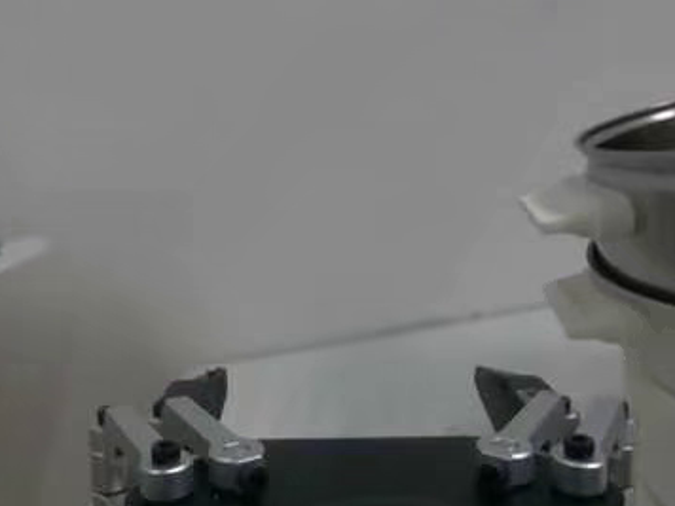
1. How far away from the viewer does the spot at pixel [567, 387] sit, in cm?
54.0 cm
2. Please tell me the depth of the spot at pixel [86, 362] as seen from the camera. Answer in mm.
791 mm
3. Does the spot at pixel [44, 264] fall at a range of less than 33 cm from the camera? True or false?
False
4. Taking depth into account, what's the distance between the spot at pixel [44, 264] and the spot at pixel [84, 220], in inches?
3.1 in
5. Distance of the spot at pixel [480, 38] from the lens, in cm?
65.4 cm
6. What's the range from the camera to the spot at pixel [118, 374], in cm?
79.2 cm
